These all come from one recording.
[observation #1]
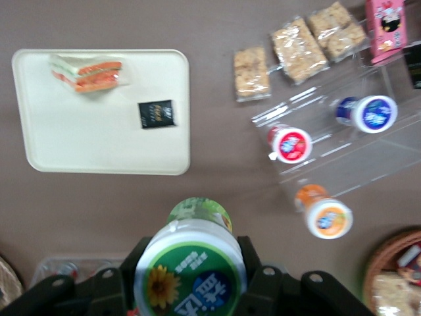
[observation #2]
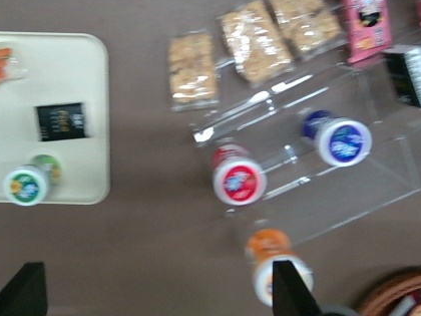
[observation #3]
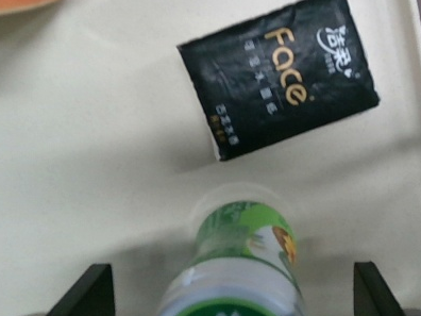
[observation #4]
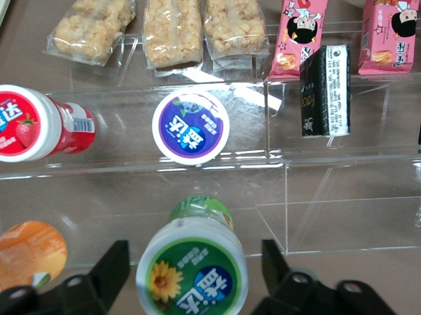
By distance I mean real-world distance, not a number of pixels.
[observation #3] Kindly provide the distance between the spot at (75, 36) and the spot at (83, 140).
51 millimetres.

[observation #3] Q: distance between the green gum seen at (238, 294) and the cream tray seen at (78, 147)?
124 millimetres.

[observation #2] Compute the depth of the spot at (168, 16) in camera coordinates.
552 millimetres.

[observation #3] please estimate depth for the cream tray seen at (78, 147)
216 millimetres.

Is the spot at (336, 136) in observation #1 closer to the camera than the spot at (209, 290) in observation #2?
Yes.

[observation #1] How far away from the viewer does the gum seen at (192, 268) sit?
118 millimetres.

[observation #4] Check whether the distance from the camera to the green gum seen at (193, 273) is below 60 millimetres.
No.

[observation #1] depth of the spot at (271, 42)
507 millimetres.

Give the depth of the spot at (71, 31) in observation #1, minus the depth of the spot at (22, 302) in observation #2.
406 millimetres.

